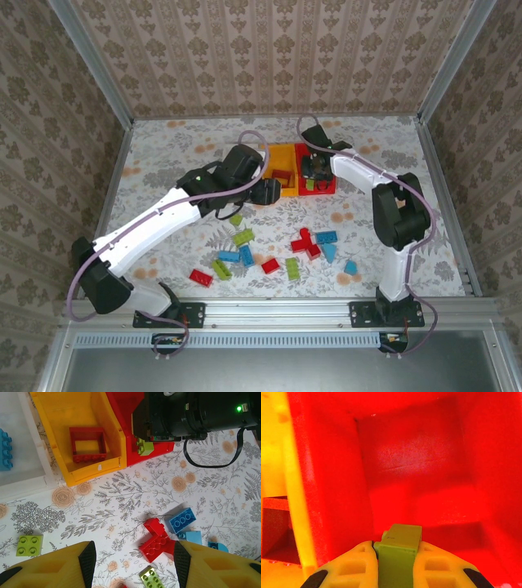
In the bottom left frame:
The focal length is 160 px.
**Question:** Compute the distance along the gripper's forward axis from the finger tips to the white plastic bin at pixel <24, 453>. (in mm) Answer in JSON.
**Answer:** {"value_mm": 225}

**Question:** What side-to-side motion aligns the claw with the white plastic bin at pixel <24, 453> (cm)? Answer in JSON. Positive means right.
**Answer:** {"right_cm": -20.4}

